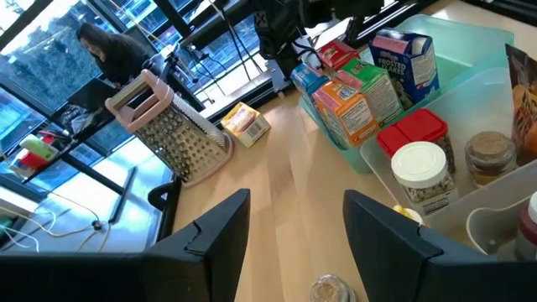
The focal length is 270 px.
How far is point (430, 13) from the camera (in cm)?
56.1
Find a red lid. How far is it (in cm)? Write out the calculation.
Location: (422, 127)
Edge pixels: (384, 150), (439, 118)
Apparent size = √((439 - 384)² + (150 - 118)²) = 64 px
Actual size ≈ 6.5 cm
Depth = focal length · actual size / apparent size = 270 · 6.5 / 64 = 27.4 cm
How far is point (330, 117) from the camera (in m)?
0.363
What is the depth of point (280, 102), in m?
0.660
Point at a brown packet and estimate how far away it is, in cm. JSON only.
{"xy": [523, 64], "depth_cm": 23.7}
